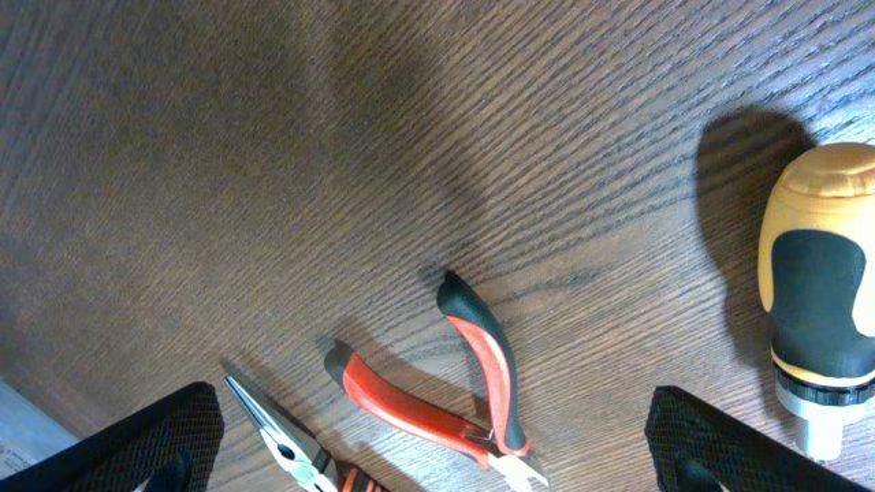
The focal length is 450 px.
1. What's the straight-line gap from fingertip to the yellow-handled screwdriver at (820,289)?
102 millimetres from the fingertips.
